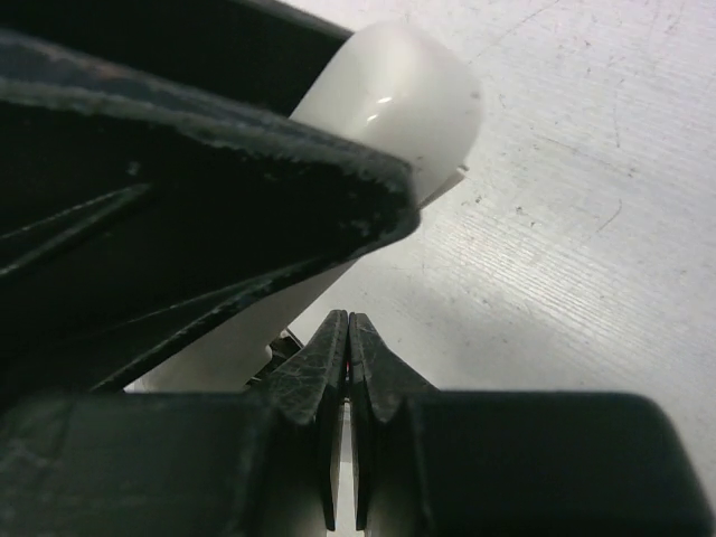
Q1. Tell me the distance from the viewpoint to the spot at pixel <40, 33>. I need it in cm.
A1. ~7.0 centimetres

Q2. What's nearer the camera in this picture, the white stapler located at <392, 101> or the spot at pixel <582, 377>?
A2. The white stapler located at <392, 101>

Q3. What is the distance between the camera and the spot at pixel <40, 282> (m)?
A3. ~0.060 metres

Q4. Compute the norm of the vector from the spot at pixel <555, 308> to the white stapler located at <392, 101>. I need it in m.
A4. ~0.196 metres

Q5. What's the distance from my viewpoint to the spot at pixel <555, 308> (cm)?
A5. ~22.5 centimetres

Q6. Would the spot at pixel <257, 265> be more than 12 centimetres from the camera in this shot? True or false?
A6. False

